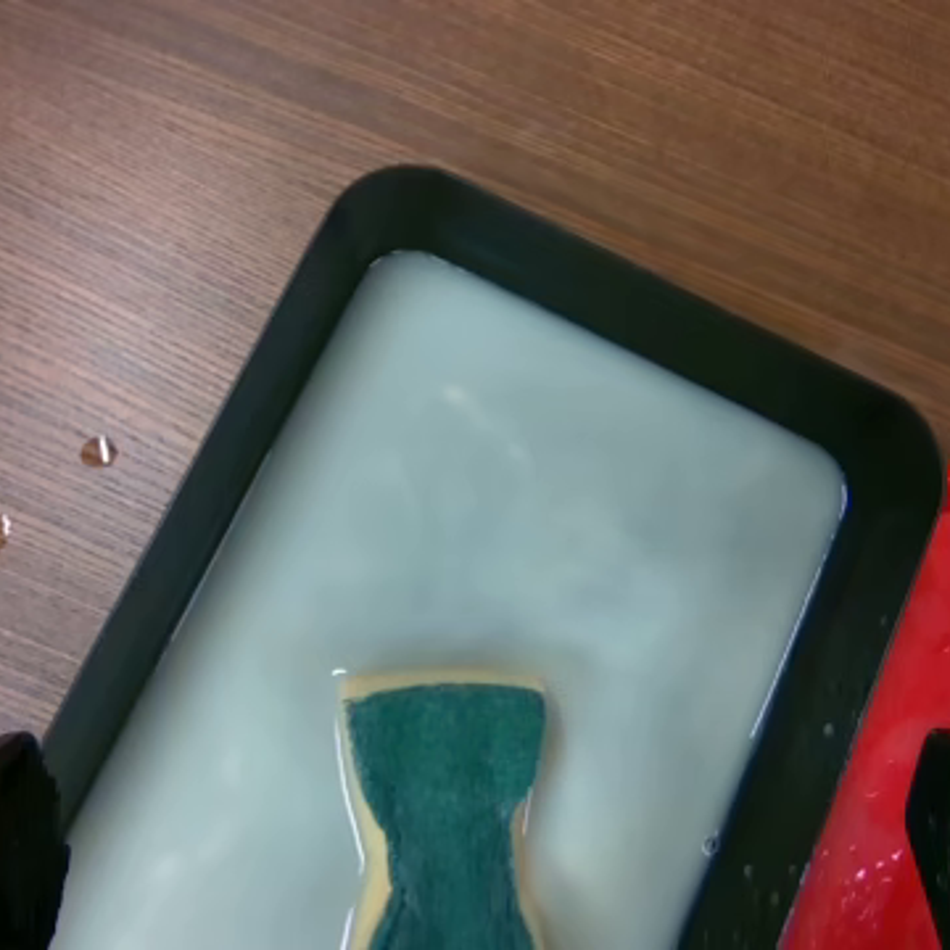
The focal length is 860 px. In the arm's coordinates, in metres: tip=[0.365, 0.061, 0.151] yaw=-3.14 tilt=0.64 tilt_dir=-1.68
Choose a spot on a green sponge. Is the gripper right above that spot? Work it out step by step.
Green sponge: at (444, 729)
Going straight down, the gripper lands at: (437, 698)
Offset right in the picture ≈ 0.002 m
Offset up in the picture ≈ -0.007 m
Picture right, in the arm's axes = (cos(yaw), sin(yaw)) = (cos(-3.14), sin(-3.14)) = (-1.000, -0.002)
Picture up, in the arm's axes = (-sin(yaw), cos(yaw)) = (0.002, -1.000)
Move = offset right · picture right + offset up · picture up = 0.002 · (-1.000, -0.002) + (-0.007) · (0.002, -1.000) = (-0.002, 0.007) m
Goal = tip + move = (0.365, 0.061) + (-0.002, 0.007) = (0.363, 0.068) m
Distance to move = √((-0.002)² + 0.007²) = 0.007 m
Lined up (within 0.02 m)? 0.007 < 0.02, so yes
